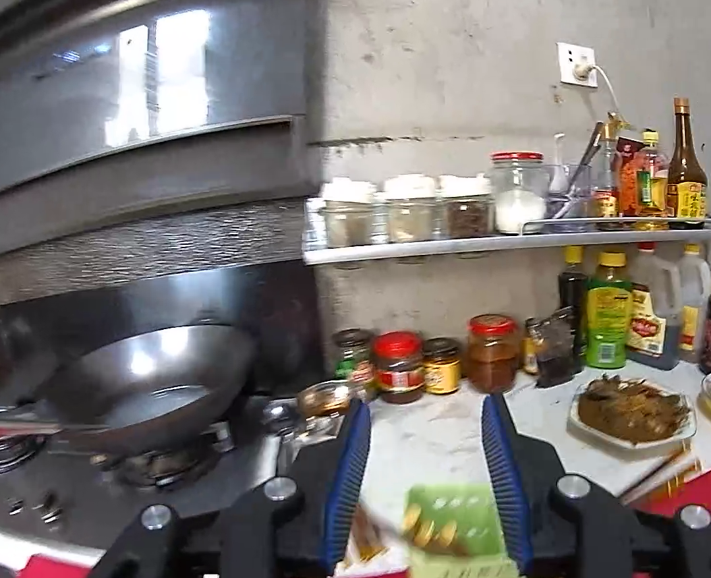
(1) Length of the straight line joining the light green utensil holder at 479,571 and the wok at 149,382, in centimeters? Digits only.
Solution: 62.3
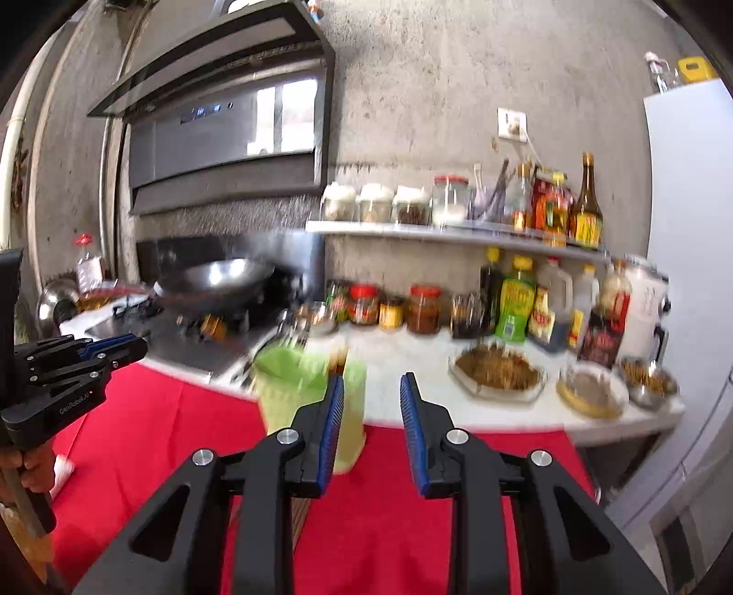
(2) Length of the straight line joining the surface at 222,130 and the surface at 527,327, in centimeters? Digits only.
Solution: 110.7
